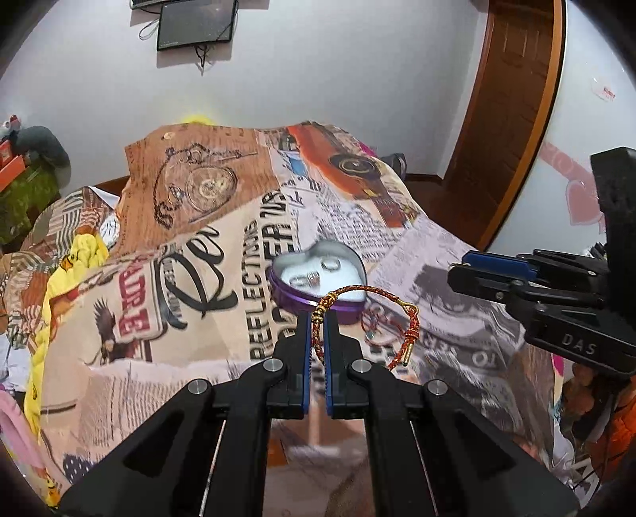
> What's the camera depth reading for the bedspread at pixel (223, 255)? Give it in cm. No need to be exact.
About 31cm.
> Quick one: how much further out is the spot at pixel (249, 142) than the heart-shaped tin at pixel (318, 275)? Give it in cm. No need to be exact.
About 42cm.
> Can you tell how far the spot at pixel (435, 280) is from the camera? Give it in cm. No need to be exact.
About 29cm.
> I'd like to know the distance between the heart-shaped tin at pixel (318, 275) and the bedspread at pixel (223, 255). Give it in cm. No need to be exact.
About 14cm.
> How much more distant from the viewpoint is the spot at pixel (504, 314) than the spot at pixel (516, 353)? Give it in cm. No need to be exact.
About 5cm.
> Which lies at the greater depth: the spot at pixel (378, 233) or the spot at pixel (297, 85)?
The spot at pixel (297, 85).
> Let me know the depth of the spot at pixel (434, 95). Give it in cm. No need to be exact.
About 148cm.
